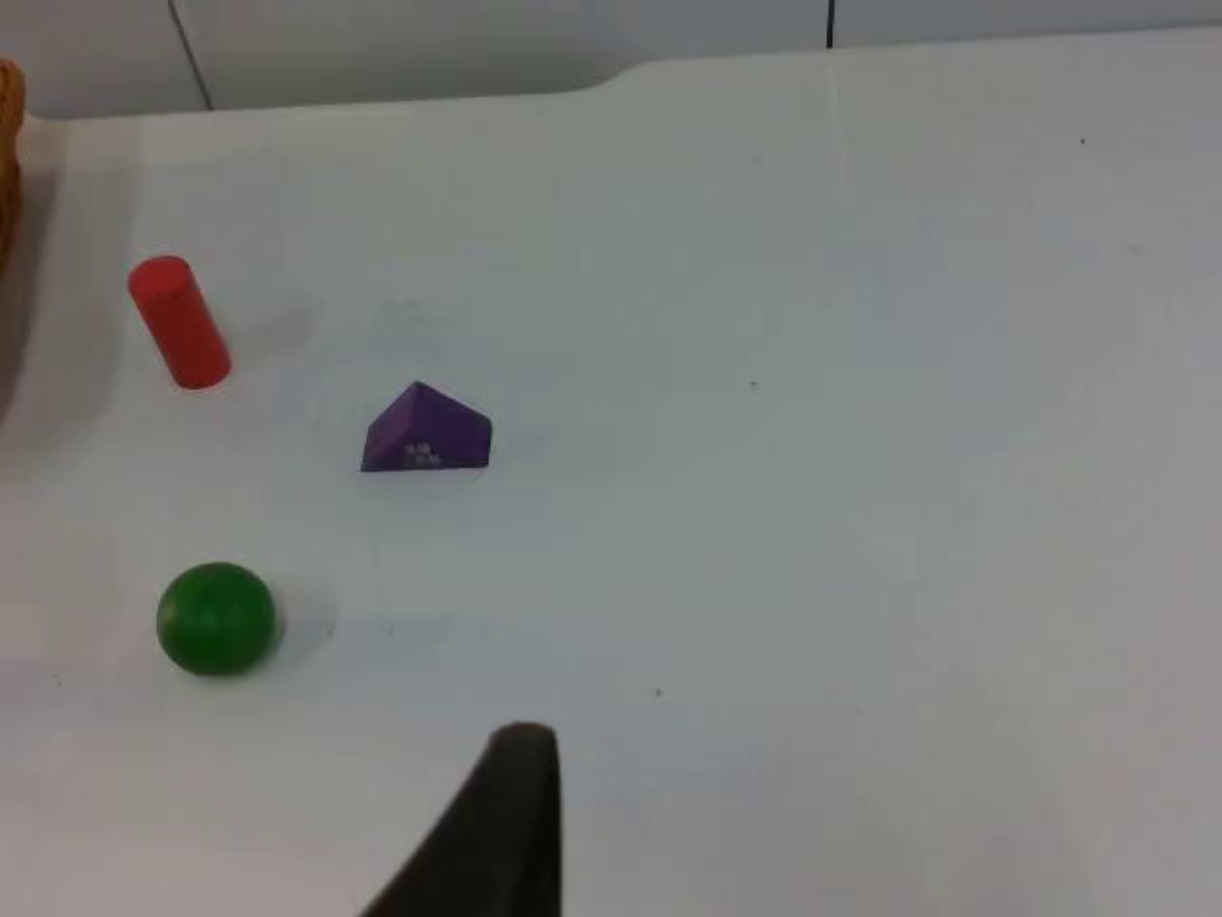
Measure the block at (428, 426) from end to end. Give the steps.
Actual size ≈ 5.5 cm
Edges: (371, 426), (491, 426)
Apparent size = 491 − 371 = 120 px
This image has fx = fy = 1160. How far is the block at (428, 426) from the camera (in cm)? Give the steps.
Distance = focal length × actual size ÷ apparent size = 1160 × 5.5 ÷ 120 = 53.2 cm
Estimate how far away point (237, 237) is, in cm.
65.5
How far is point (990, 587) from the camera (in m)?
0.466
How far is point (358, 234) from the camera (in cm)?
64.9
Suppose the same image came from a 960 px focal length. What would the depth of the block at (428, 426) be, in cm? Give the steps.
Distance = focal length × actual size ÷ apparent size = 960 × 5.5 ÷ 120 = 44.0 cm
